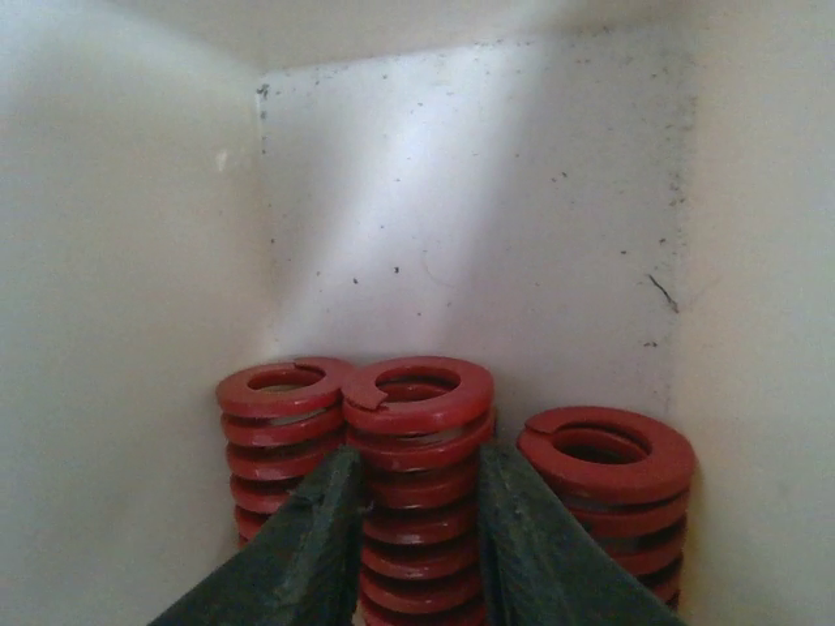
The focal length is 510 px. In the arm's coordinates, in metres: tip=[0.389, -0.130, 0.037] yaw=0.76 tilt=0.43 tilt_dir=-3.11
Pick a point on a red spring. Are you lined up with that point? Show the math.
Red spring: pixel (282, 423)
Spot straight below the gripper: (429, 497)
Gap right in the image ≈ -0.030 m
Gap up in the image ≈ 0.012 m
Image right, in the arm's axes = (cos(yaw), sin(yaw)) = (cos(0.76), sin(0.76)) = (0.725, 0.689)
Image up, in the arm's axes = (-sin(yaw), cos(yaw)) = (-0.689, 0.725)
Move = gap right × image right + gap up × image up = -0.030 × (0.725, 0.689) + 0.012 × (-0.689, 0.725) = (-0.030, -0.012) m
Goal = tip + move = (0.389, -0.130) + (-0.030, -0.012) = (0.359, -0.142) m
Length of the move = √((-0.030)² + (-0.012)²) = 0.032 m
Lined up (within 0.02 m)? 0.032 ≥ 0.02, so no
